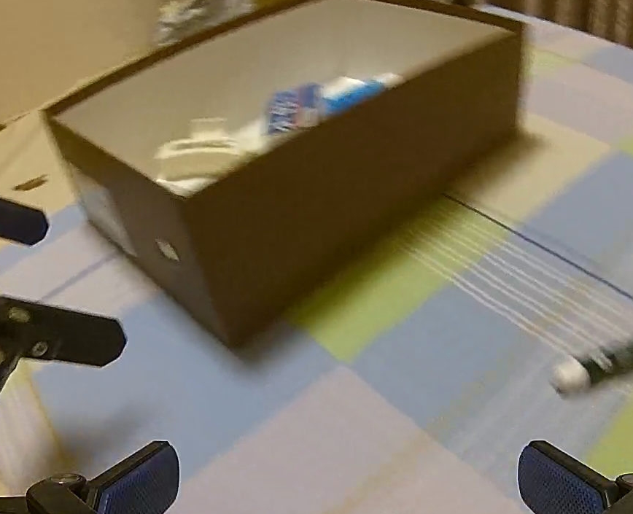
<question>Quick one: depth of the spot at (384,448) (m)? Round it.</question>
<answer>0.25 m</answer>
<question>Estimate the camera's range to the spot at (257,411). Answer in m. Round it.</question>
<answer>0.28 m</answer>
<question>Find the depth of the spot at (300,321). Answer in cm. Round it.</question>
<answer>33 cm</answer>
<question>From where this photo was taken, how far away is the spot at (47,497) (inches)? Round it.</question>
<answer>3 in</answer>
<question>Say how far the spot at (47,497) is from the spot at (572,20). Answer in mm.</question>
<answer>1603 mm</answer>
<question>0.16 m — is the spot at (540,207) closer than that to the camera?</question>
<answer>No</answer>
